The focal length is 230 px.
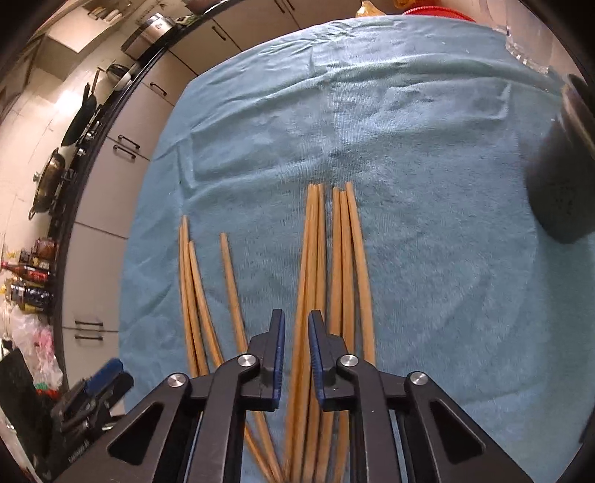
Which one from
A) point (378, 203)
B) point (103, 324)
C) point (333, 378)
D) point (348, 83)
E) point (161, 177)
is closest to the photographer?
point (333, 378)

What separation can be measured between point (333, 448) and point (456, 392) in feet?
0.303

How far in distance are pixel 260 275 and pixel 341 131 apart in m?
0.136

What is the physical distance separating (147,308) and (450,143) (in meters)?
0.341

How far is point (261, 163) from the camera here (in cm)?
19.6

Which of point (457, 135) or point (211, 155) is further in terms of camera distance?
point (211, 155)

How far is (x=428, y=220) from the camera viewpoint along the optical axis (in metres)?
0.129

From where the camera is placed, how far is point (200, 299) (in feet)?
0.607

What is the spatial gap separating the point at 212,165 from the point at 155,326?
0.617 feet

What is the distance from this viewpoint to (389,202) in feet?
0.466

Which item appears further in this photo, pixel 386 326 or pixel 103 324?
pixel 103 324

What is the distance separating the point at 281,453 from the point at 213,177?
0.869 feet

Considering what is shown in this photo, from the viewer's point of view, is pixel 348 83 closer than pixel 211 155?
Yes

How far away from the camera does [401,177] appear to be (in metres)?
0.141

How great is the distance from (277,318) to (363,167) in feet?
0.400

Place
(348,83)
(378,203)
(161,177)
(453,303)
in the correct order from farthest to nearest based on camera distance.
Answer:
(161,177) > (348,83) > (378,203) > (453,303)

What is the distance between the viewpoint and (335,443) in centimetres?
11.8

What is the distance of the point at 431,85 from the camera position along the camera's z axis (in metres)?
0.139

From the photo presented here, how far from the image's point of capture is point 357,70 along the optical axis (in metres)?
0.175

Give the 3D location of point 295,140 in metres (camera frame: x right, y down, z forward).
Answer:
(0.003, -0.104, 0.186)

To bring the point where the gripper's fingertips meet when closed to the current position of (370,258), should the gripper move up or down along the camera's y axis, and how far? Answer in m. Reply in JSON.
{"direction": "up", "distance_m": 0.035}

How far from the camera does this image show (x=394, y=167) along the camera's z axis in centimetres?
14.5

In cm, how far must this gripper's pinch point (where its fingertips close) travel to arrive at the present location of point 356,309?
3.9

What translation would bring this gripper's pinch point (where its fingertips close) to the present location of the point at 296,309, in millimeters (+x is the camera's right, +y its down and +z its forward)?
(1, -1, 23)

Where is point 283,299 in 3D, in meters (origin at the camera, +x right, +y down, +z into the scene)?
(-0.007, 0.030, 0.160)

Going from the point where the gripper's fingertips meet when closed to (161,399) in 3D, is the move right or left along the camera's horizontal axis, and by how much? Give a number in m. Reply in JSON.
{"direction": "left", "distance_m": 0.043}

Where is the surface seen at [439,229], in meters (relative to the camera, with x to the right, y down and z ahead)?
(0.095, -0.018, 0.125)
